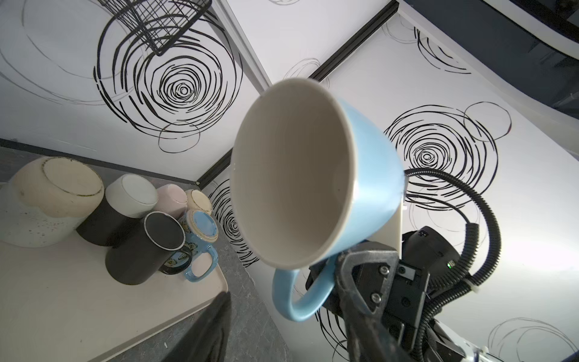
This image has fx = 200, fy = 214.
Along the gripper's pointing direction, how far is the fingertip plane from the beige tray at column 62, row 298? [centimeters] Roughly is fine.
12
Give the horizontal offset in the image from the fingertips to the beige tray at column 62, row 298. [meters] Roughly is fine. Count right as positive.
-0.30
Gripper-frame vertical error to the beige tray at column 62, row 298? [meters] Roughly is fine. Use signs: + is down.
0.16
